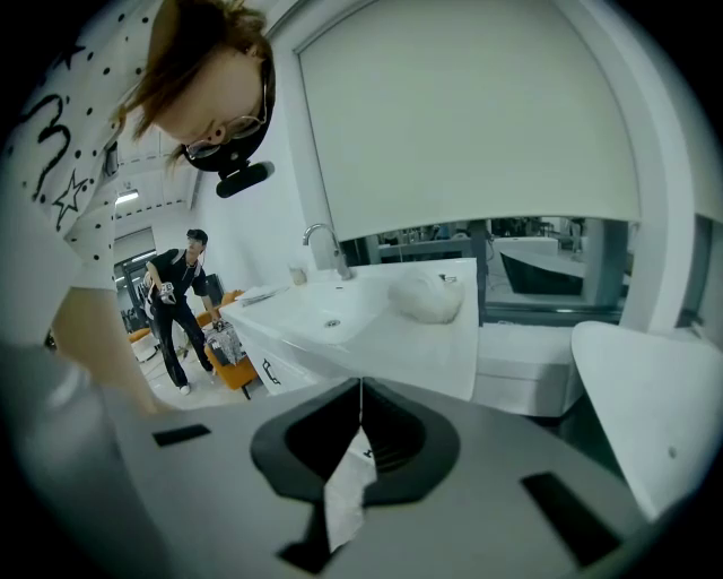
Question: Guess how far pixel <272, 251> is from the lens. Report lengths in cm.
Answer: roughly 113.0 centimeters

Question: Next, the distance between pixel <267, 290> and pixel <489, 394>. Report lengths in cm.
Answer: roughly 108.4 centimeters

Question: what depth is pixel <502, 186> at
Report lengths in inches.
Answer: roughly 18.7 inches

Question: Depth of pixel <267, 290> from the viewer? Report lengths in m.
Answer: roughly 0.807 meters

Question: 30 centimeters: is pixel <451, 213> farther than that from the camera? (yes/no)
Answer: yes

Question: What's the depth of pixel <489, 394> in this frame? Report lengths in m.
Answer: roughly 0.489 meters

